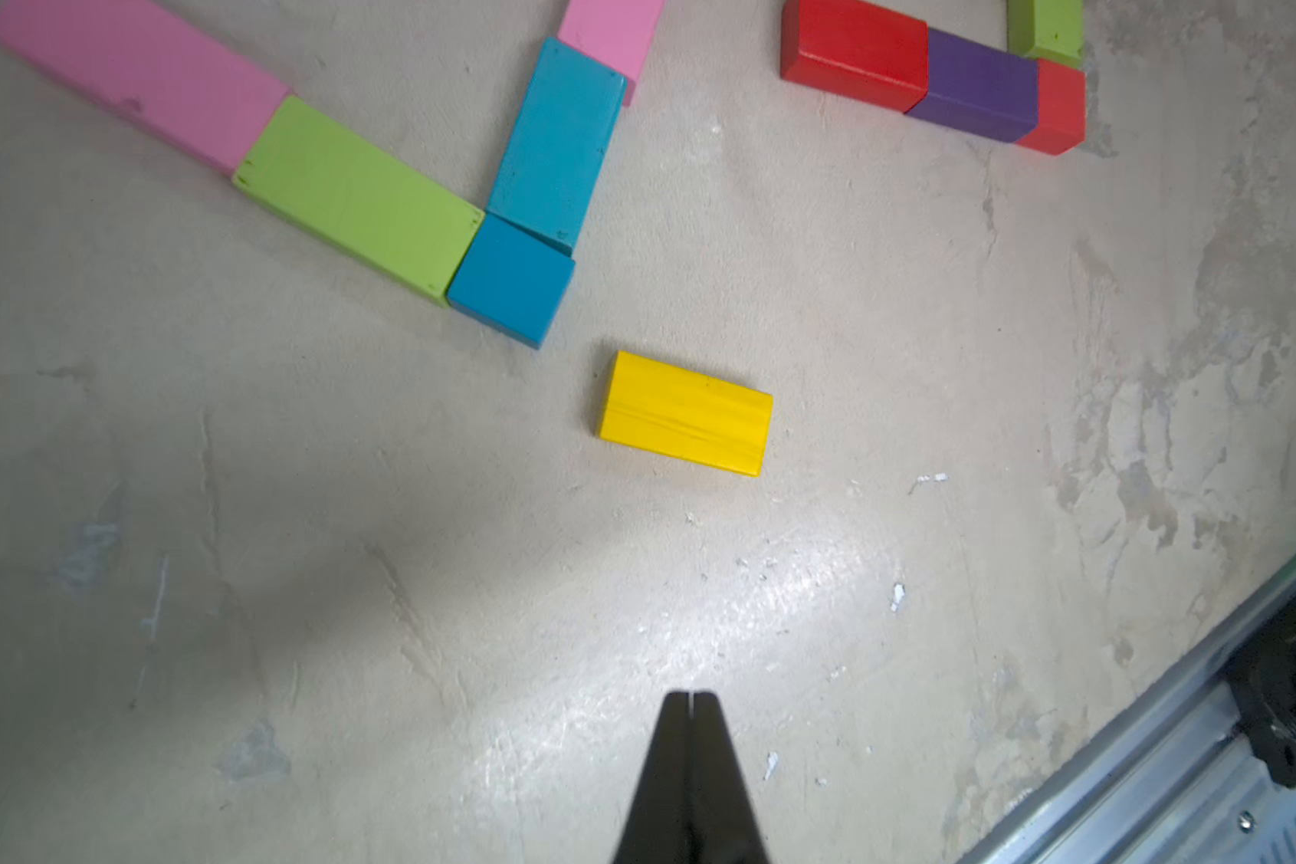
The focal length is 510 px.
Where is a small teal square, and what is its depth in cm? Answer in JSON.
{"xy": [509, 280], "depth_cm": 16.0}
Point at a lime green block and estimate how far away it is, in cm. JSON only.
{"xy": [360, 197], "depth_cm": 14.9}
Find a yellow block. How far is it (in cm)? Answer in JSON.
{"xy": [684, 411], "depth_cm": 17.7}
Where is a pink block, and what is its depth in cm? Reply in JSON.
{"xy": [136, 71], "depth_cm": 13.4}
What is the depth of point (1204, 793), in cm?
26.1
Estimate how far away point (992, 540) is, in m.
0.230
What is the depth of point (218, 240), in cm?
15.0
